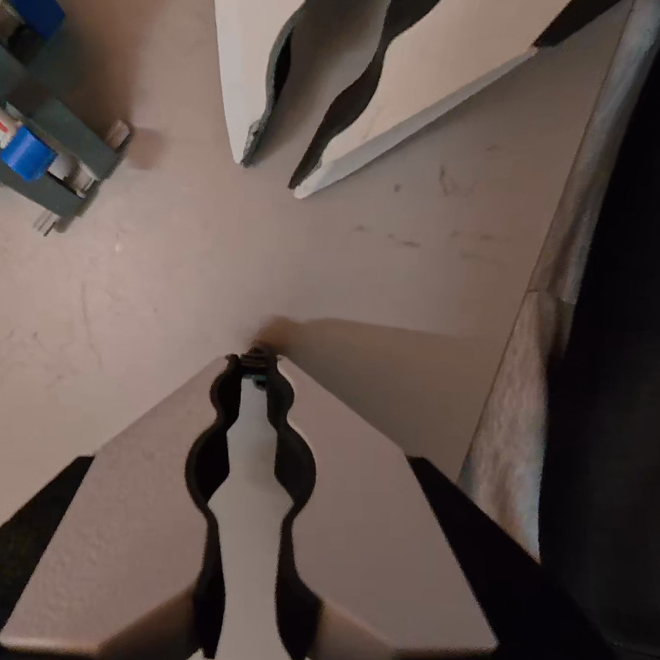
Input: Are the camera and the point at (482, 354) separated by more than 9.1 cm? (Y/N)
Output: Y
Input: What's the camera depth reading for the point at (68, 334)? In centimetres, please.
Output: 15.5 cm
Input: The point at (209, 255) and the point at (636, 201): which of them is farther from the lens?
Output: the point at (636, 201)
Input: Is the point at (271, 384) nearer to the point the photo was taken from than the point at (469, 203)? (Y/N)
Output: Y
Input: Please tell me the depth of the point at (198, 312) as seen from the camera. In centimetres, please.
Output: 15.9 cm
